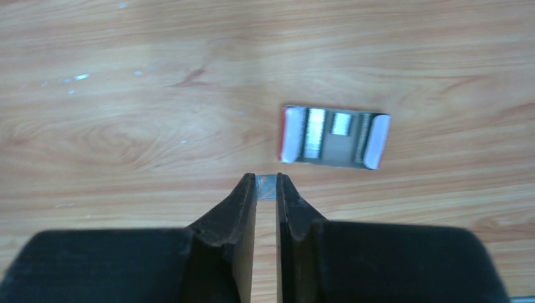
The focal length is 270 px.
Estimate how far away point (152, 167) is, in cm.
19.8
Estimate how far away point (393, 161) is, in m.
0.194
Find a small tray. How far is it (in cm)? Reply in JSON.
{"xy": [333, 137], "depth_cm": 18.3}
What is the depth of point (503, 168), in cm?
19.4
